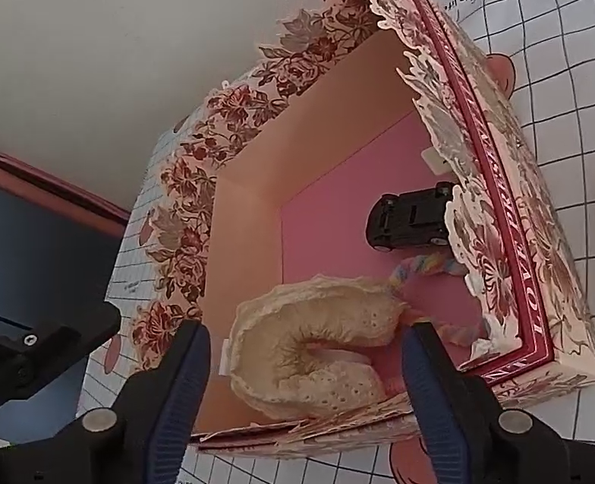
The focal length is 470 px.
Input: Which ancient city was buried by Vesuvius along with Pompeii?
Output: Herculaneum
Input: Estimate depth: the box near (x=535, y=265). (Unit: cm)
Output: 15.1 centimeters
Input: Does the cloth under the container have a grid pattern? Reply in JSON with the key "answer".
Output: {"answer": "yes"}
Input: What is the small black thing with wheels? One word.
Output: Car
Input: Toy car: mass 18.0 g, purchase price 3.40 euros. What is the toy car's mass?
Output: The toy car's mass is 18.0 g.
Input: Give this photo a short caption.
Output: Gripper over an open floral box
